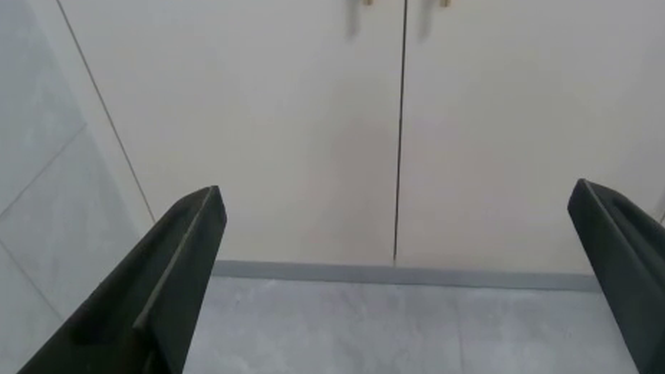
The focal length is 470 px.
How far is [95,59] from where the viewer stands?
25.05 inches

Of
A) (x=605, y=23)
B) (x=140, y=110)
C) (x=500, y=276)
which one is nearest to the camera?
(x=605, y=23)

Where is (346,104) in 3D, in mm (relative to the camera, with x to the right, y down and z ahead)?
(21, -109, 637)

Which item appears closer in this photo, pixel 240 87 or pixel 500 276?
pixel 240 87

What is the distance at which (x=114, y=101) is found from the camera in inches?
26.59

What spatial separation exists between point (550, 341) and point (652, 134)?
1.399 ft

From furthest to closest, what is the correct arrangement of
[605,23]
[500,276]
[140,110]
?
[500,276] > [140,110] > [605,23]

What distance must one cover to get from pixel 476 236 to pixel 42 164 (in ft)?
2.099

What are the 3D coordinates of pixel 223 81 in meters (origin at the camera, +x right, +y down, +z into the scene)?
(-0.141, -0.137, 0.636)

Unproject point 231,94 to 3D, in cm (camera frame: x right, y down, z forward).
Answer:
(-13.2, -12.3, 64.7)

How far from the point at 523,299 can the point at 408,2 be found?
638 millimetres

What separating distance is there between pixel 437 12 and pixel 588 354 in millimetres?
668

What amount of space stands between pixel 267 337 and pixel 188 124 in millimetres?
436

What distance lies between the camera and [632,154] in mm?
630

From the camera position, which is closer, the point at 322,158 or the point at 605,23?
the point at 605,23

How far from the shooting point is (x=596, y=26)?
20.80 inches

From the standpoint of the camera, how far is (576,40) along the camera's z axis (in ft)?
1.779

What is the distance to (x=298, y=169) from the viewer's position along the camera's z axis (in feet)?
2.360

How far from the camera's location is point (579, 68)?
563 mm

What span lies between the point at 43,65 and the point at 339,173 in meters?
0.406

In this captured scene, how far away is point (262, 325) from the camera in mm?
914

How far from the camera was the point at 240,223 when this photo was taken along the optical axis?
0.808 meters

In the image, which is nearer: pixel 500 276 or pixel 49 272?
pixel 49 272
